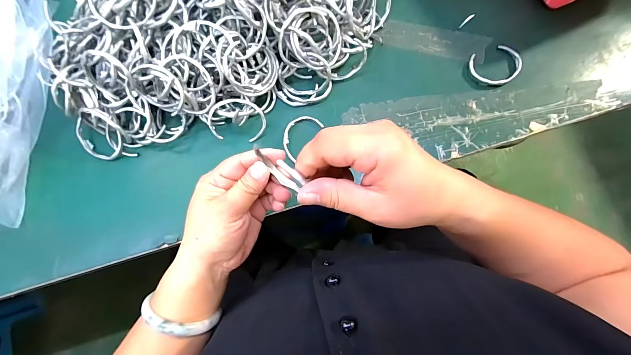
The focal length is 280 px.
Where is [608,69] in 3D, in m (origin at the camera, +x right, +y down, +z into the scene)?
(0.384, -0.142, 0.373)

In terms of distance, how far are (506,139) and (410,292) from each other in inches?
10.52

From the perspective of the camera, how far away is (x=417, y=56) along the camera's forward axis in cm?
38.9

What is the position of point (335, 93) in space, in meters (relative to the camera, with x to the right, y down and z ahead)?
(0.027, -0.114, 0.384)

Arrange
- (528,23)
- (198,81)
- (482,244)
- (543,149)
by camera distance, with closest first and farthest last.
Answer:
1. (482,244)
2. (198,81)
3. (528,23)
4. (543,149)

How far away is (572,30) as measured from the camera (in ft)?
1.272

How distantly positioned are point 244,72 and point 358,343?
0.306m

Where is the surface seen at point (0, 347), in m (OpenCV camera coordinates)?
(-0.910, 0.490, 0.821)

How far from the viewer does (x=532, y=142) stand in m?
1.063

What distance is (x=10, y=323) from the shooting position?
0.861 meters

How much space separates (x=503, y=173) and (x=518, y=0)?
824 mm

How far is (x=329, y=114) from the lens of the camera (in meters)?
0.377

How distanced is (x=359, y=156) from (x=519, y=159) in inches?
45.60

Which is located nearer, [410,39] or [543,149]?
[410,39]

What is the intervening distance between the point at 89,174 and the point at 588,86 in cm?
65.3

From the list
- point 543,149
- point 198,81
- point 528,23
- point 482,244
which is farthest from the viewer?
point 543,149

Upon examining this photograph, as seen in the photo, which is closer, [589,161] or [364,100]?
[364,100]

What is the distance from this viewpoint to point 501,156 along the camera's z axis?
1.073 meters

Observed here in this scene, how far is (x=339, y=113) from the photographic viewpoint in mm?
378

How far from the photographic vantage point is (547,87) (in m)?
0.371

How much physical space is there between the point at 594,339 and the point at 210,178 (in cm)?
27.8

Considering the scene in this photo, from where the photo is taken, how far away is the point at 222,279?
0.256 m

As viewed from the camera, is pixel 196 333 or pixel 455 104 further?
pixel 455 104
